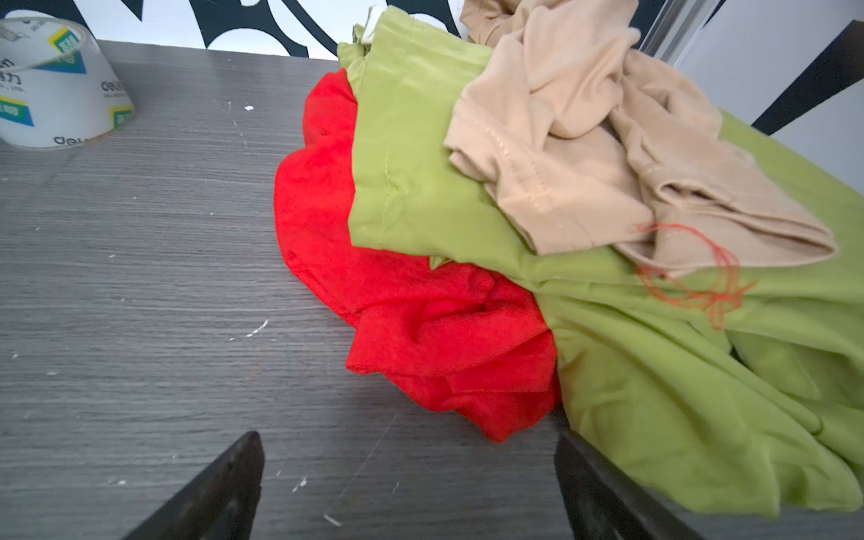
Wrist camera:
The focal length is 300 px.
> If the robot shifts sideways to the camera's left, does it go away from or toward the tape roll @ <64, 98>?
Toward.
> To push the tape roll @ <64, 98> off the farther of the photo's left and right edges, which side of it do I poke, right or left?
Left.
